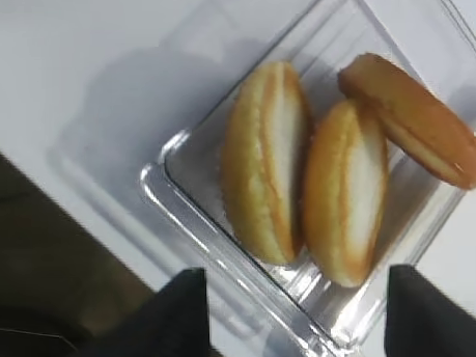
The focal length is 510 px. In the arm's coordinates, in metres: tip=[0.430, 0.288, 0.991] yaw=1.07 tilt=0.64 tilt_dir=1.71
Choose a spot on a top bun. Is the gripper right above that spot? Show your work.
Top bun: pixel (415, 117)
Where the gripper would land: (130, 260)
Offset right in the picture ≈ 0.105 m
Offset up in the picture ≈ 0.067 m
Picture right, in the arm's axes = (cos(yaw), sin(yaw)) = (cos(1.07), sin(1.07)) = (0.480, 0.877)
Picture up, in the arm's axes = (-sin(yaw), cos(yaw)) = (-0.877, 0.480)
Move = offset right · picture right + offset up · picture up = 0.105 · (0.480, 0.877) + 0.067 · (-0.877, 0.480) = (-0.008, 0.124) m
Target = tip + move = (0.430, 0.288) + (-0.008, 0.124) = (0.422, 0.412) m
Length of the move = √((-0.008)² + 0.124²) = 0.124 m
Lined up (within 0.02 m)? 0.124 ≥ 0.02, so no
